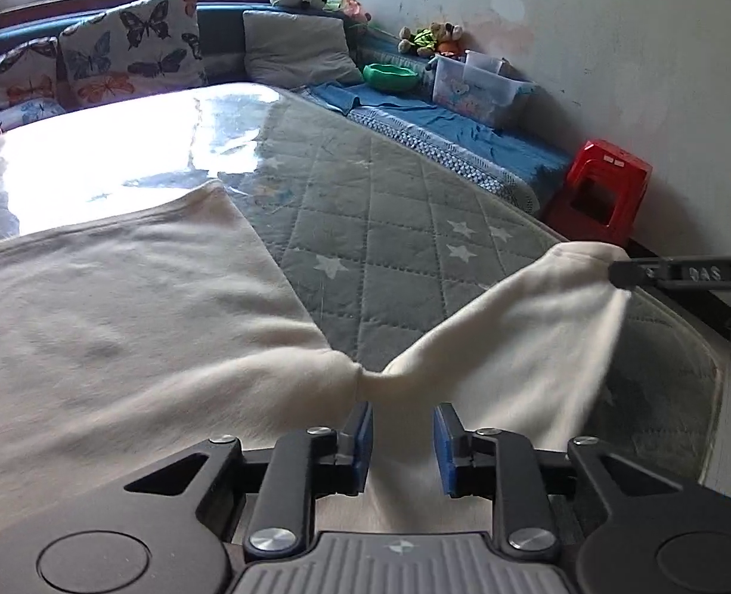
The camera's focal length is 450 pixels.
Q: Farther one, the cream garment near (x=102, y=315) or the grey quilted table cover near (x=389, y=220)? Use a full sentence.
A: Comparing the grey quilted table cover near (x=389, y=220) and the cream garment near (x=102, y=315), the more distant object is the grey quilted table cover.
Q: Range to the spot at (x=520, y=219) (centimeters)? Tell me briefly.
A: The depth of the spot at (x=520, y=219) is 39.5 cm.
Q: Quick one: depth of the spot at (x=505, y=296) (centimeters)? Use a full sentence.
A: From where the picture was taken, the spot at (x=505, y=296) is about 24.4 cm away.
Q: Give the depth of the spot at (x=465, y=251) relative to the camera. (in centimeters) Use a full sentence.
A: Relative to the camera, the spot at (x=465, y=251) sits at a depth of 32.8 cm.
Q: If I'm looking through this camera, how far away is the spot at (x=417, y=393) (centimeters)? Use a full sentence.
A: The spot at (x=417, y=393) lies at roughly 19.4 cm from the camera.
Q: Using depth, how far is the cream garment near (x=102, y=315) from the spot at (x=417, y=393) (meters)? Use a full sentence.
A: The distance of the cream garment near (x=102, y=315) from the spot at (x=417, y=393) is about 0.165 m.
